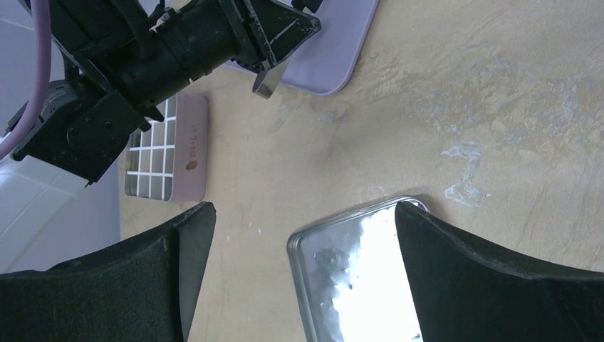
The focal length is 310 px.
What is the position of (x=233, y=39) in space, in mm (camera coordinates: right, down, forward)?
(-70, -129, 290)

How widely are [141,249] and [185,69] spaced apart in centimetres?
23.8

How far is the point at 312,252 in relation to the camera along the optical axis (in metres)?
0.37

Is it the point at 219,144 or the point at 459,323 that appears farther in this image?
the point at 219,144

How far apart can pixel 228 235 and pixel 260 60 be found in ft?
0.91

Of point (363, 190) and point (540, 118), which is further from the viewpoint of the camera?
point (363, 190)

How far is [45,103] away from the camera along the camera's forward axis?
0.23m

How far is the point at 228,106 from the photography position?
19.26 inches

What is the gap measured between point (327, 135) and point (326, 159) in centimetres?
2.8

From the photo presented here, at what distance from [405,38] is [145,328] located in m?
0.33

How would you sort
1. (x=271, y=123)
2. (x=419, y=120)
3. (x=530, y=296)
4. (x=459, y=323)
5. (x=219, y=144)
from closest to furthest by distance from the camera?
(x=530, y=296), (x=459, y=323), (x=419, y=120), (x=271, y=123), (x=219, y=144)

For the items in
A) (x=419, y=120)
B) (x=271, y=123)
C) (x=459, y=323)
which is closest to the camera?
(x=459, y=323)

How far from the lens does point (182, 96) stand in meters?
0.48

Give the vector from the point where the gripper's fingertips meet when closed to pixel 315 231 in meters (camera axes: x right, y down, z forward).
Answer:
(0.011, 0.050, 0.220)

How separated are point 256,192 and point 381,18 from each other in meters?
0.27

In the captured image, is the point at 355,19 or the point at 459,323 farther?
the point at 355,19

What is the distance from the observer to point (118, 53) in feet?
0.83

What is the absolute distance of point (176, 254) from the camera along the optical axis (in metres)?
0.10

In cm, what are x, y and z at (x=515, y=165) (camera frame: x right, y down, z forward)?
(17.1, -0.9, 25.3)

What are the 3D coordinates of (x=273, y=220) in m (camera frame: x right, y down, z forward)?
(-0.046, 0.060, 0.420)

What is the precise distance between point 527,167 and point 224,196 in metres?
0.40

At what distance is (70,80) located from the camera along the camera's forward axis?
0.26m

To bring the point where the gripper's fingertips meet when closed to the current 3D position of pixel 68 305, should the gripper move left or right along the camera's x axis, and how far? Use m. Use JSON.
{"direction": "left", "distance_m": 0.044}

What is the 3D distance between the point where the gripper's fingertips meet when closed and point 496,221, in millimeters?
197

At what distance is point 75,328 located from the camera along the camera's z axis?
61mm

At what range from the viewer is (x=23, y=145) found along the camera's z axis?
22.3 cm

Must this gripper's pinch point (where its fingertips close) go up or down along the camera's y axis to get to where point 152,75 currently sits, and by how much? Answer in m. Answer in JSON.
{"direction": "up", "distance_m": 0.103}
